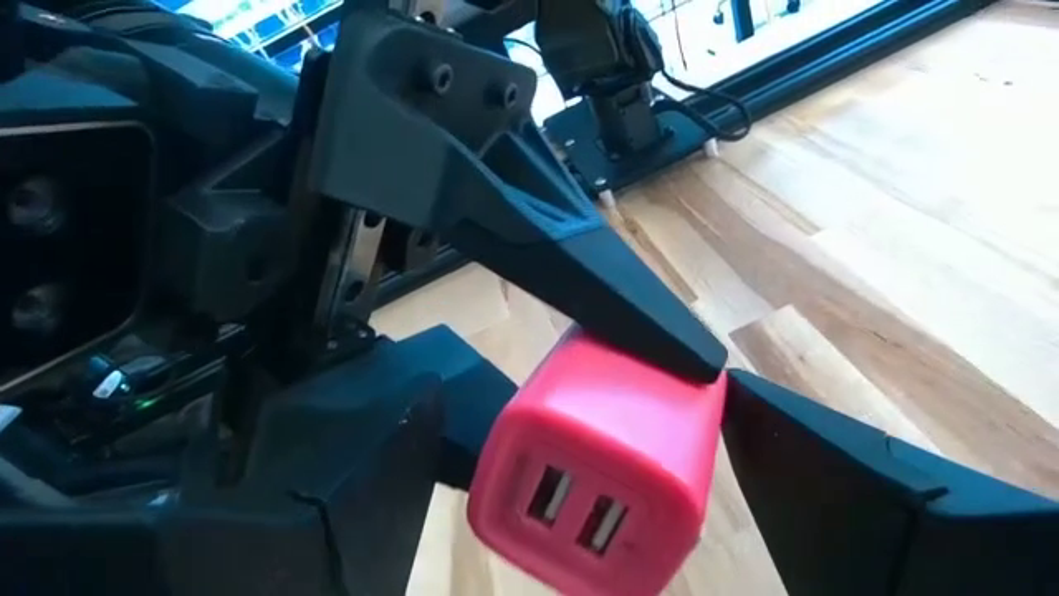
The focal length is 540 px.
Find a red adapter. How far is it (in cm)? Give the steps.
Location: (589, 487)
Edge pixels: (488, 439), (706, 502)
Size in pixels = √((706 − 488)² + (502 − 439)²) = 227 px
Physical size ≈ 3.3 cm
Depth = focal length × physical size / size in pixels = 540 × 3.3 / 227 = 7.9 cm
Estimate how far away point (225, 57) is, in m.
0.12
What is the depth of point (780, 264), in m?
0.37
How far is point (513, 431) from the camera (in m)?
0.08
